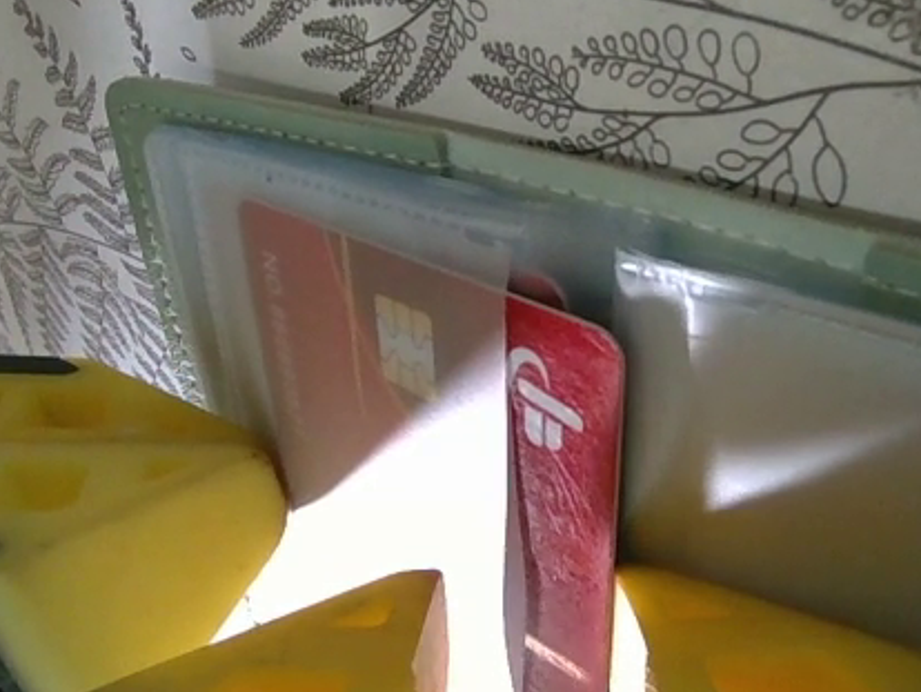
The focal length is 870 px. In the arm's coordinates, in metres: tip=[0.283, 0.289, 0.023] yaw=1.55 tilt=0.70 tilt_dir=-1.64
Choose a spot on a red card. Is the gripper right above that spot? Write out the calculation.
Red card: at (561, 435)
Where the gripper would land: (547, 592)
Gap right in the picture ≈ 0.003 m
Gap up in the picture ≈ 0.022 m
Picture right, in the arm's axes = (cos(yaw), sin(yaw)) = (cos(1.55), sin(1.55)) = (0.021, 1.000)
Picture up, in the arm's axes = (-sin(yaw), cos(yaw)) = (-1.000, 0.021)
Move = gap right × picture right + gap up × picture up = 0.003 × (0.021, 1.000) + 0.022 × (-1.000, 0.021) = (-0.022, 0.003) m
New position = tip + move = (0.283, 0.289) + (-0.022, 0.003) = (0.261, 0.292) m
Distance to move = √((-0.022)² + 0.003²) = 0.022 m
Lined up (within 0.02 m)? 0.022 ≥ 0.02, so no
